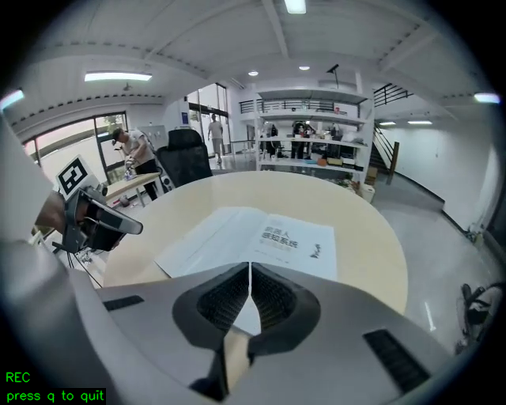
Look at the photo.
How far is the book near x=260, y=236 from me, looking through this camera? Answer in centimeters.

26.5 cm

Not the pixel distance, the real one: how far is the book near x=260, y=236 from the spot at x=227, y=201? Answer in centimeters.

22.7 cm

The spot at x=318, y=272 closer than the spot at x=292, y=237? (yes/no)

yes

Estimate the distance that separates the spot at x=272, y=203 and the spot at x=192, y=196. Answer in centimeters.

36.7 cm

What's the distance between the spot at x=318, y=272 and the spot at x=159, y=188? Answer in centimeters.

176.8 cm

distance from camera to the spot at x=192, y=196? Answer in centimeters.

52.3 cm

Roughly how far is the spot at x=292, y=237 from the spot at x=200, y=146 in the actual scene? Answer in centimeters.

119.5 cm

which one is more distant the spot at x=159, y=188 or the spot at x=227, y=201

the spot at x=159, y=188

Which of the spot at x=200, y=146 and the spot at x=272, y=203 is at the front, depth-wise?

the spot at x=272, y=203

